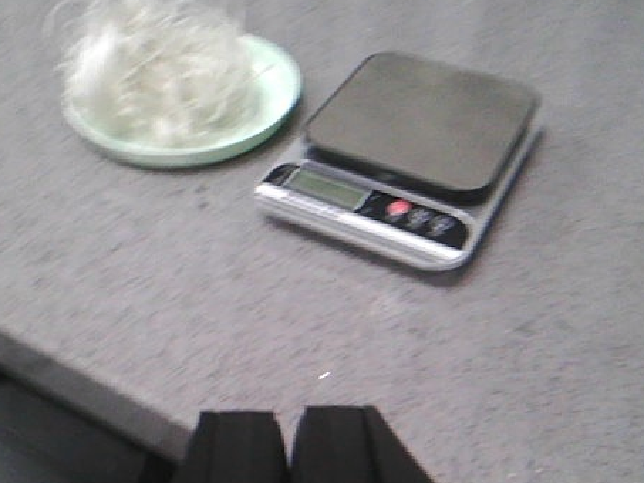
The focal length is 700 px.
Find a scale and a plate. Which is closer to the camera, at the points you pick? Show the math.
Scale: at (405, 164), depth ≈ 46.0 cm
Plate: at (279, 78), depth ≈ 57.7 cm
Compare the depths: 46.0 < 57.7
Answer: scale
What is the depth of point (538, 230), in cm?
46.7
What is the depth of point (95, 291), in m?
0.43
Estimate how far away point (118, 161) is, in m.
0.53
